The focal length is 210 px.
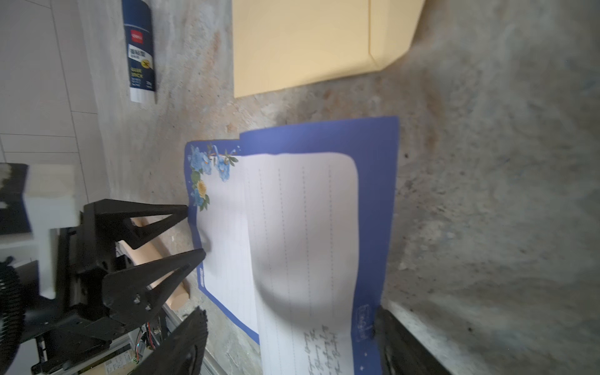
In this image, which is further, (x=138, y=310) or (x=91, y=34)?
(x=91, y=34)

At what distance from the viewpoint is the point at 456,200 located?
83 millimetres

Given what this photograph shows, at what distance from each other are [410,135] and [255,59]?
112 mm

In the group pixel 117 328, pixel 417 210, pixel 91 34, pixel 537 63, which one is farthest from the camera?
pixel 91 34

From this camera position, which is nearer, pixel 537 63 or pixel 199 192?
pixel 537 63

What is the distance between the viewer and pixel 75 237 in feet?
0.59

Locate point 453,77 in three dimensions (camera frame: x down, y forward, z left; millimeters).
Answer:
(-43, 78, -61)

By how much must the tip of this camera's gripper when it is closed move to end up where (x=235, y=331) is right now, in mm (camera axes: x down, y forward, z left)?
(75, 124, 55)

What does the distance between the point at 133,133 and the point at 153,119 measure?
103 mm

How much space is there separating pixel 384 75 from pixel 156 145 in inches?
11.84

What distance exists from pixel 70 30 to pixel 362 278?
0.84 metres

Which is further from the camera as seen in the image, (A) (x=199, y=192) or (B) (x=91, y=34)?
(B) (x=91, y=34)

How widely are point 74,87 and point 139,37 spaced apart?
505mm

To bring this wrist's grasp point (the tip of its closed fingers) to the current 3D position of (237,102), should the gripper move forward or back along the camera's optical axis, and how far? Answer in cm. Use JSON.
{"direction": "forward", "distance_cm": 6.9}

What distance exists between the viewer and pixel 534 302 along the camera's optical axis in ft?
0.24

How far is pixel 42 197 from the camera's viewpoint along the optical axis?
0.398 ft

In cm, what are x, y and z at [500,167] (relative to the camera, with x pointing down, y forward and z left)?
(-1.2, 7.4, -7.4)

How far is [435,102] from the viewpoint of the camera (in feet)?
0.27

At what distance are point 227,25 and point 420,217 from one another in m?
0.18

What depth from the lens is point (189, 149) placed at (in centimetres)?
22.5

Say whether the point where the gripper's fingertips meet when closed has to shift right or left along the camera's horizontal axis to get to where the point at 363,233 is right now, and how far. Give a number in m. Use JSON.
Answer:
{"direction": "right", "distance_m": 0.031}

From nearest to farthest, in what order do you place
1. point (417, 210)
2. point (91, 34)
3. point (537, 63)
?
point (537, 63), point (417, 210), point (91, 34)

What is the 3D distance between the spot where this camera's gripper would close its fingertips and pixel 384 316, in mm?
41

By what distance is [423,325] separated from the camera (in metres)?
0.10

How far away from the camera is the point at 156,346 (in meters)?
0.39

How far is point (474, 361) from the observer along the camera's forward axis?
8.7 cm

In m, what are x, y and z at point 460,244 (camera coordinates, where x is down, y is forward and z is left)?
(0.016, 0.084, -0.069)
